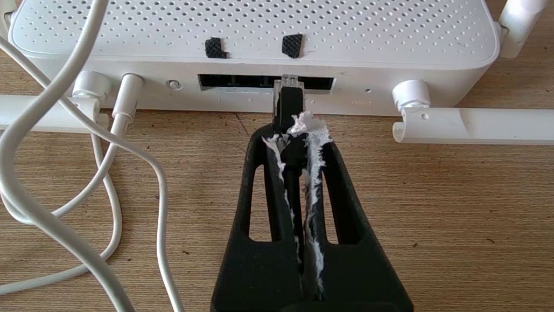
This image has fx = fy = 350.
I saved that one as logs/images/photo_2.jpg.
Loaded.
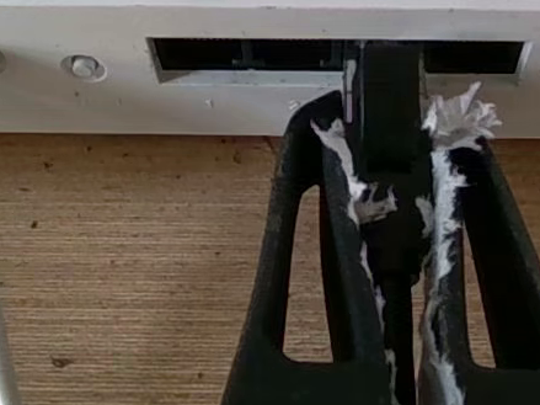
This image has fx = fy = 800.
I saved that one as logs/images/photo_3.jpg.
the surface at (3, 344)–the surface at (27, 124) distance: 3.6 cm.
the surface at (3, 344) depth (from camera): 12.1 cm.
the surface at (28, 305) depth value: 12.8 cm.
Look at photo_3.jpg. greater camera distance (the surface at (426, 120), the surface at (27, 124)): The surface at (27, 124).
